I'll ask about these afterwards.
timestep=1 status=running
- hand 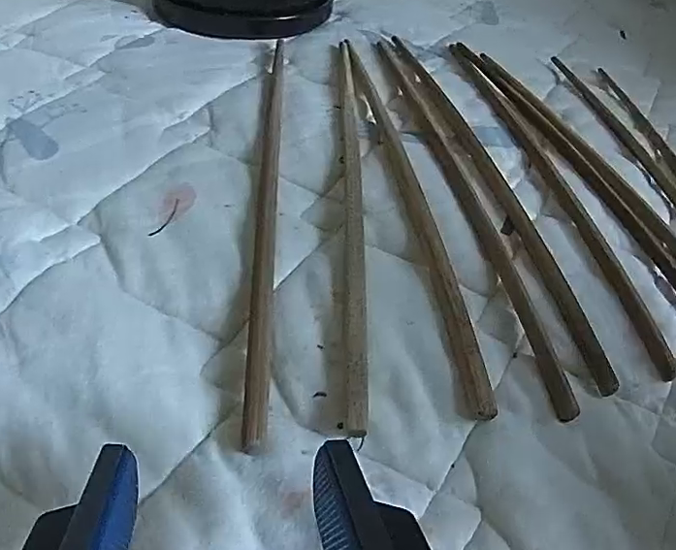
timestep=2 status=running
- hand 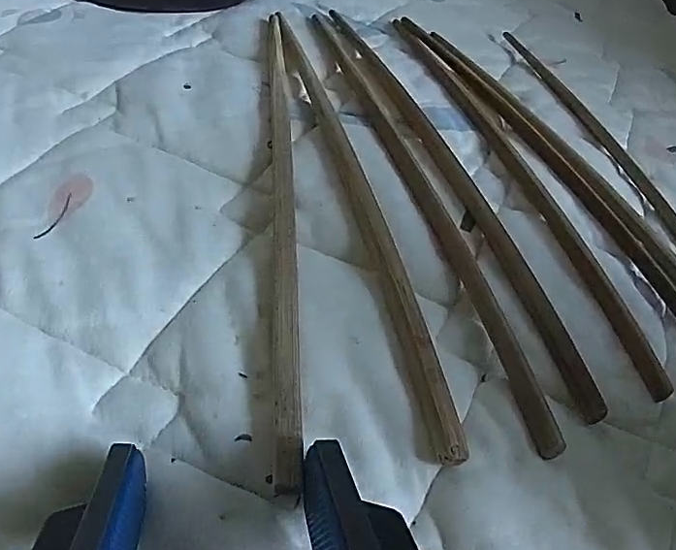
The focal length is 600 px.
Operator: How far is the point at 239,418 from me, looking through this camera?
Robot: Approximately 133 millimeters
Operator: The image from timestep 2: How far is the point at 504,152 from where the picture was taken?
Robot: Approximately 234 millimeters
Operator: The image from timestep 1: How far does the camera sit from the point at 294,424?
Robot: Approximately 162 millimeters
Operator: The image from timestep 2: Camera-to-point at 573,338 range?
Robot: Approximately 177 millimeters
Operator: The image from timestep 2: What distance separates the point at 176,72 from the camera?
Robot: Approximately 226 millimeters
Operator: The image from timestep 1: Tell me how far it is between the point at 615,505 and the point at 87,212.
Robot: Approximately 205 millimeters
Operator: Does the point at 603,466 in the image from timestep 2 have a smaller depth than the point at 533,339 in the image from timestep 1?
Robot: Yes
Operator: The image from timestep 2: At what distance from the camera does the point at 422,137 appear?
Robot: Approximately 229 millimeters
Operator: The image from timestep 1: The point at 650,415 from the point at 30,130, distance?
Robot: Approximately 273 millimeters
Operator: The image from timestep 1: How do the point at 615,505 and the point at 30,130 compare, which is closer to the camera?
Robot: The point at 615,505
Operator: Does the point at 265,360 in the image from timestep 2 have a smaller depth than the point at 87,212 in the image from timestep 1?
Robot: Yes
